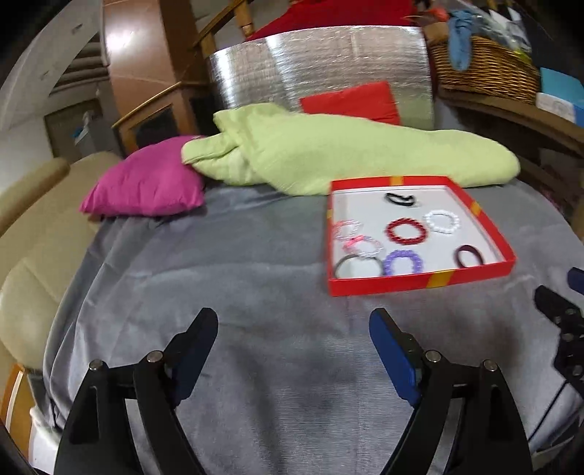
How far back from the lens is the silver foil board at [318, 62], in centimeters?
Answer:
Approximately 71.7 centimeters.
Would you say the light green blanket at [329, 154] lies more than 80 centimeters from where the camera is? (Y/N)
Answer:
N
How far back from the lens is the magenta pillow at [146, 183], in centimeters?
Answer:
That's 47.5 centimeters.
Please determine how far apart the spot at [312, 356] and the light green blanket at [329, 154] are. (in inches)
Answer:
That's roughly 15.0 inches.
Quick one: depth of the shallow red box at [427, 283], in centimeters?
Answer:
Its depth is about 22.4 centimeters.
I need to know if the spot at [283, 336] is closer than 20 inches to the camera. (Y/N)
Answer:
Y
